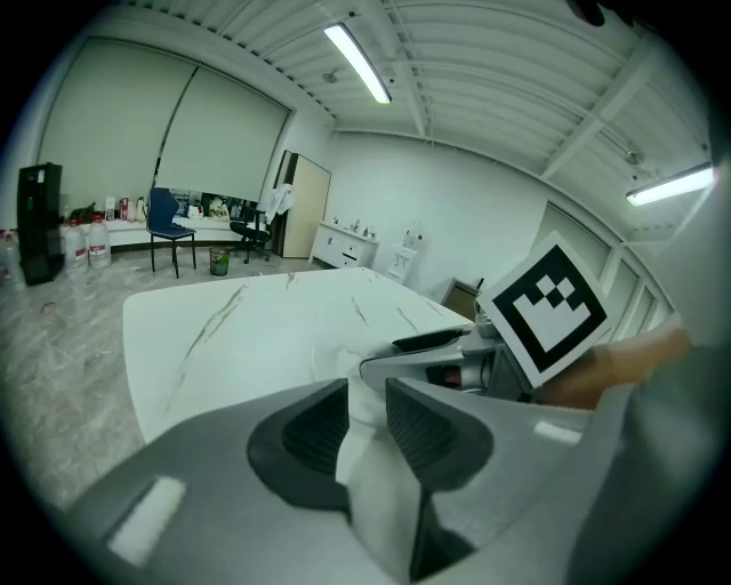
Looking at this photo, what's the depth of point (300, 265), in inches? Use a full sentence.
The estimated depth of point (300, 265) from the camera is 107.4 in.
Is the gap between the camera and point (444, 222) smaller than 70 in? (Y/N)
N
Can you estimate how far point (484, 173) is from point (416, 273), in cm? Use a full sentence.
A string stretched from point (416, 273) to point (484, 173) would measure 193.6 cm.
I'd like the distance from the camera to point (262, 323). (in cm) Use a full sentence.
Seen from the camera, point (262, 323) lies at a depth of 21.3 cm.
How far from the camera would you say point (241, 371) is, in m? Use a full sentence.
Looking through the camera, point (241, 371) is about 0.140 m away.
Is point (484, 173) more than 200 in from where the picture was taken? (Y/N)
N
